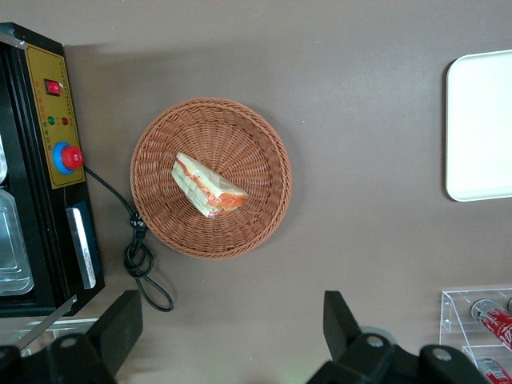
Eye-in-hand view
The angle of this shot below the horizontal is 79 degrees.
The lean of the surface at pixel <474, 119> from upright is 90 degrees.
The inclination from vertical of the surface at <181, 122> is 33 degrees.
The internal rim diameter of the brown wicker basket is 11 in.
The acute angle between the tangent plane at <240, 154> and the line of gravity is 86 degrees.
